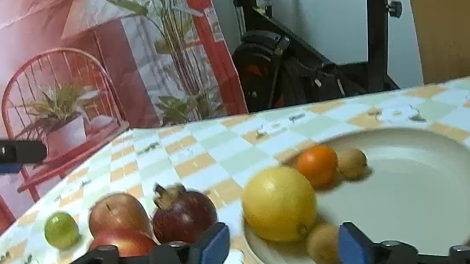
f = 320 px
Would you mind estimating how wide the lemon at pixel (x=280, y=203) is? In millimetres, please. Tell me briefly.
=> For the lemon at pixel (x=280, y=203), the width is 54 mm.
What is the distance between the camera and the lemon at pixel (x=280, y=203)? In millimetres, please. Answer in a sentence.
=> The distance between the lens and the lemon at pixel (x=280, y=203) is 221 mm.
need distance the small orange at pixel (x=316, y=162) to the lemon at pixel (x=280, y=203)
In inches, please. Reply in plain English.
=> Straight-line distance, the small orange at pixel (x=316, y=162) to the lemon at pixel (x=280, y=203): 2.9 in.
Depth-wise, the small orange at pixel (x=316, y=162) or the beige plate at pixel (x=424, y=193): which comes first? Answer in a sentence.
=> Measured from the camera, the closer of the small orange at pixel (x=316, y=162) and the beige plate at pixel (x=424, y=193) is the beige plate.
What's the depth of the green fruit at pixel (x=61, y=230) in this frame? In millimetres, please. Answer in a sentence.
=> The green fruit at pixel (x=61, y=230) appears at a camera distance of 306 mm.
